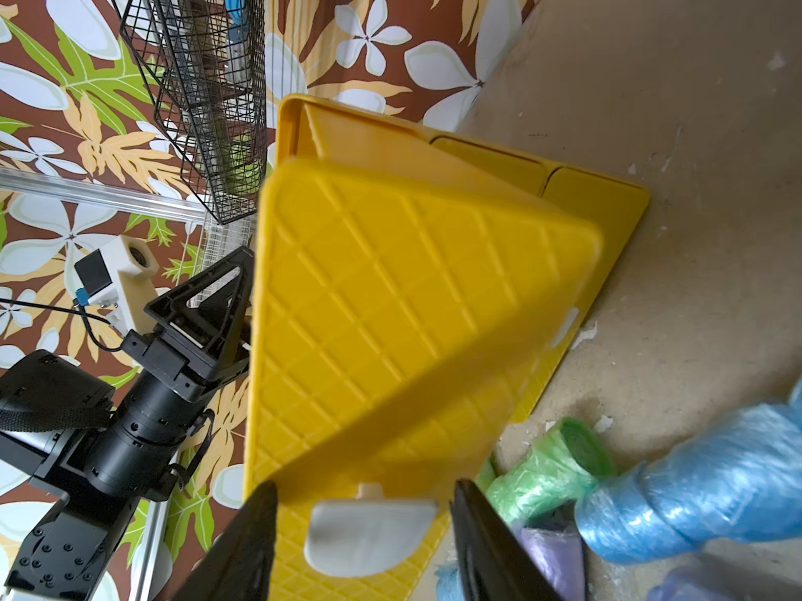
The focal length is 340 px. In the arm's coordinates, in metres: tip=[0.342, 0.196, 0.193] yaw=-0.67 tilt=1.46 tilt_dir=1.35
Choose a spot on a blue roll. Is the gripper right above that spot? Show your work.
Blue roll: pixel (722, 476)
Where the gripper would land: (364, 500)
Gap right in the picture ≈ -0.006 m, after correcting for the viewing angle (in raw pixels, the point is right of the landing spot)
Gap up in the picture ≈ 0.017 m
Picture right, in the arm's axes = (cos(yaw), sin(yaw)) = (cos(-0.67), sin(-0.67)) = (0.784, -0.621)
Picture up, in the arm's axes = (-sin(yaw), cos(yaw)) = (0.621, 0.784)
Move = gap right × picture right + gap up × picture up = -0.006 × (0.784, -0.621) + 0.017 × (0.621, 0.784) = (0.006, 0.017) m
Goal = tip + move = (0.342, 0.196) + (0.006, 0.017) = (0.348, 0.213) m
Length of the move = √(0.006² + 0.017²) = 0.018 m
Lined up (within 0.02 m)? 0.018 < 0.02, so yes
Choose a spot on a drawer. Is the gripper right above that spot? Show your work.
Drawer: pixel (405, 296)
Where the gripper would land: (364, 500)
Gap right in the picture ≈ 0.052 m
Gap up in the picture ≈ 0.027 m
Picture right, in the arm's axes = (cos(yaw), sin(yaw)) = (cos(-0.67), sin(-0.67)) = (0.784, -0.621)
Picture up, in the arm's axes = (-sin(yaw), cos(yaw)) = (0.621, 0.784)
Move = gap right × picture right + gap up × picture up = 0.052 × (0.784, -0.621) + 0.027 × (0.621, 0.784) = (0.058, -0.011) m
Goal = tip + move = (0.342, 0.196) + (0.058, -0.011) = (0.400, 0.185) m
Length of the move = √(0.058² + (-0.011)²) = 0.059 m
Lined up (within 0.02 m)? 0.059 ≥ 0.02, so no
